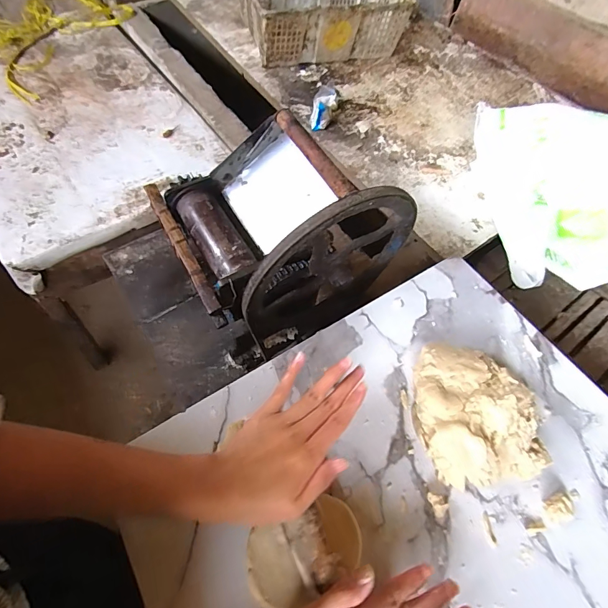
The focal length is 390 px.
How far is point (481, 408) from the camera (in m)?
0.35
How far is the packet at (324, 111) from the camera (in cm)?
99.6
